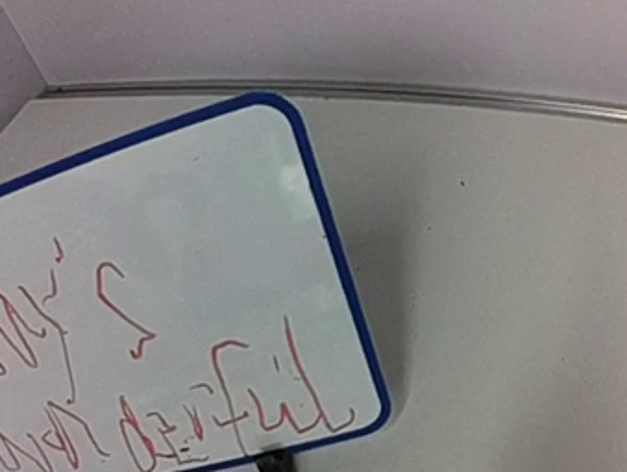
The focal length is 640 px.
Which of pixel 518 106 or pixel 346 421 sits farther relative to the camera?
pixel 518 106

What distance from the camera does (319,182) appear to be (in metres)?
0.302

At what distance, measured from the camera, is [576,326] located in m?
0.394

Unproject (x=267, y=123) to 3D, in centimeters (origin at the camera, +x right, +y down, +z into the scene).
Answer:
(-2.1, -5.2, 28.8)

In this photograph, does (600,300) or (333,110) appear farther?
(333,110)

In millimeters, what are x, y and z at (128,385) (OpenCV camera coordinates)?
(-108, 84, 350)

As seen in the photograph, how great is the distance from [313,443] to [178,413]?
0.274 ft

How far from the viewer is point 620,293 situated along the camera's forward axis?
0.400 meters

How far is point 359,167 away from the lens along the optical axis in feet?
1.807

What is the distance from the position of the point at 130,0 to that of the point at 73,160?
48.8 cm

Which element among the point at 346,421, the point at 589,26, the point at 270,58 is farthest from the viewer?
the point at 270,58

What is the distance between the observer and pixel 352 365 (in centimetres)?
34.7

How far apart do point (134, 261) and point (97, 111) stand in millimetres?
505

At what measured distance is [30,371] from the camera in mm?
346

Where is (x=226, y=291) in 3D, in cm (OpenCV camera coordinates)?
(-4.5, 2.8, 32.6)

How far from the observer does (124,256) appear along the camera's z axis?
1.036 feet

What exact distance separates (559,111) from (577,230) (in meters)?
0.152

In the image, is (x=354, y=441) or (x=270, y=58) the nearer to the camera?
(x=354, y=441)

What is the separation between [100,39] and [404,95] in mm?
415

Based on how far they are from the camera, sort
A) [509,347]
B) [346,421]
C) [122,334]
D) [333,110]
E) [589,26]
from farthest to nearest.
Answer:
[333,110]
[589,26]
[509,347]
[346,421]
[122,334]

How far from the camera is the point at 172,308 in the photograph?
1.080 ft

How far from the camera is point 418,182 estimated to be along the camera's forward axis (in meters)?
0.519

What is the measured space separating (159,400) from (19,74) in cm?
68.2
